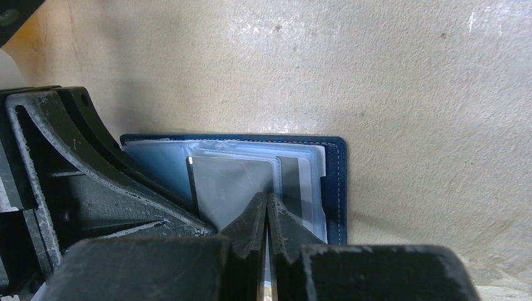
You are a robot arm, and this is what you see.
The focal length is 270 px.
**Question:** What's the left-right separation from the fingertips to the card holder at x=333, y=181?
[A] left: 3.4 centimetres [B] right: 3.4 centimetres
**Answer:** B

